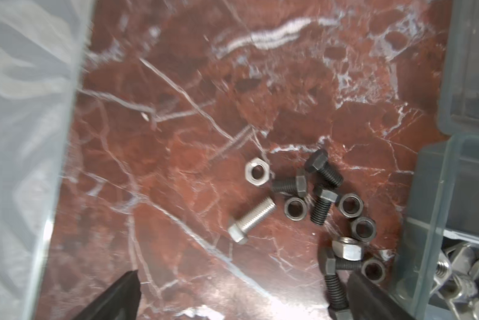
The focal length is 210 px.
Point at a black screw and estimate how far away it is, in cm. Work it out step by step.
Pixel: (326, 195)
Edges: (311, 221), (328, 189)
Size in the image = √((328 - 311)² + (221 - 189)²) = 36 px
True size ≈ 3.3 cm
Distance = focal length × true size / size in the image = 210 × 3.3 / 36 = 19.2 cm
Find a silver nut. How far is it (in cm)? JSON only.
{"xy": [257, 165], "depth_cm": 20.9}
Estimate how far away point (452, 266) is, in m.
0.155
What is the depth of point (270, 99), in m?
0.212
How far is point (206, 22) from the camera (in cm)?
22.5
